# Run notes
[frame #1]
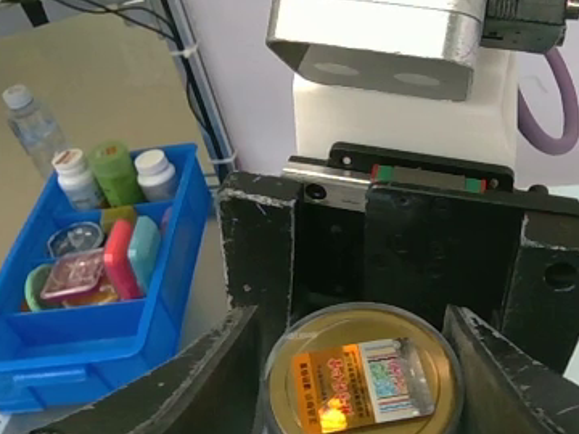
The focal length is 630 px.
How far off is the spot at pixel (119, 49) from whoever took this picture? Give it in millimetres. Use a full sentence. The spot at pixel (119, 49) appears at a camera distance of 813 millimetres.
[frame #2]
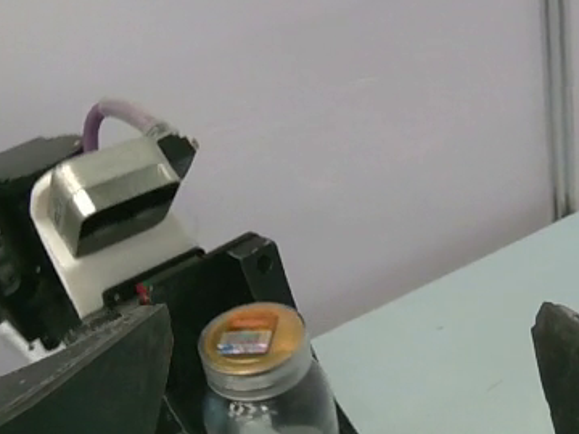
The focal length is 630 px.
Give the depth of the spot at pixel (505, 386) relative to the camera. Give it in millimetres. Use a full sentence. The camera sees the spot at pixel (505, 386) at a depth of 741 millimetres.
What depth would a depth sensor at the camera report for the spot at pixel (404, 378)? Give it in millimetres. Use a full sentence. Seen from the camera, the spot at pixel (404, 378) lies at a depth of 801 millimetres.
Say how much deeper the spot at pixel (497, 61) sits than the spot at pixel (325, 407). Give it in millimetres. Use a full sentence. The spot at pixel (497, 61) sits deeper in the scene than the spot at pixel (325, 407), by 721 millimetres.
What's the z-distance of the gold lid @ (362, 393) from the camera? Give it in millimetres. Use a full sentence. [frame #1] The z-distance from the camera to the gold lid @ (362, 393) is 118 millimetres.
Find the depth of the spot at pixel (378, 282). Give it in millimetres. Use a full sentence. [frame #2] From the lens, the spot at pixel (378, 282) is about 997 millimetres away.
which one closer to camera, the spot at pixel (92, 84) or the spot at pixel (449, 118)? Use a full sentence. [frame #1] Of the spot at pixel (92, 84) and the spot at pixel (449, 118), the one in front from the camera's view is the spot at pixel (449, 118).
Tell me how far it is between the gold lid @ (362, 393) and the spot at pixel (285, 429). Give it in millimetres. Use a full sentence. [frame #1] The actual distance between the gold lid @ (362, 393) and the spot at pixel (285, 429) is close to 16 millimetres.
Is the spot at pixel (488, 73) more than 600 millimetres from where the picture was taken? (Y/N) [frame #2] Y.
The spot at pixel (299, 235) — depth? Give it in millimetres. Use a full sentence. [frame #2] The camera sees the spot at pixel (299, 235) at a depth of 919 millimetres.
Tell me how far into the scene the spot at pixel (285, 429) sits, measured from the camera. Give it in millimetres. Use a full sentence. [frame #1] The distance between the lens and the spot at pixel (285, 429) is 118 millimetres.
